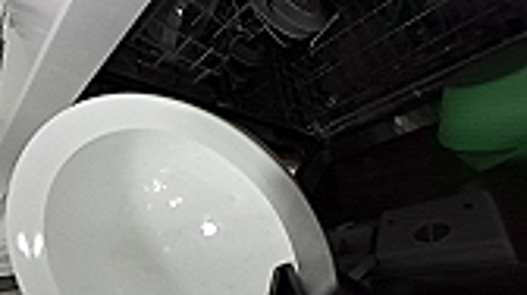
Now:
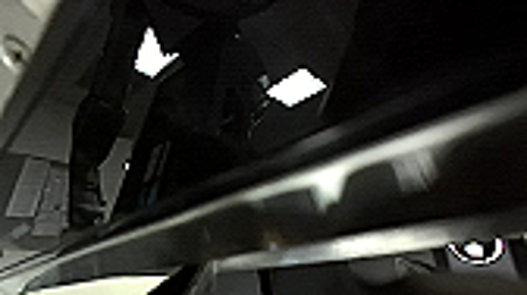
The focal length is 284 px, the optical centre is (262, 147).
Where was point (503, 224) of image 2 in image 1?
on the gripper
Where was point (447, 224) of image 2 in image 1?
out of view
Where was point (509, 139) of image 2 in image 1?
out of view
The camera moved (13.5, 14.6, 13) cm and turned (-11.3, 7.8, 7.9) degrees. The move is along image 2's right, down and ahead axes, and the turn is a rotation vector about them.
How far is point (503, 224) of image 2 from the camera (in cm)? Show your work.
Same point in image 1: it moves with the camera, so can't triangulate
Estimated depth ≈ 6.7 cm
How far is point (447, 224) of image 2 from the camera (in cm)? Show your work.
Same point in image 1: out of view, so can't triangulate
Estimated depth ≈ 7.1 cm
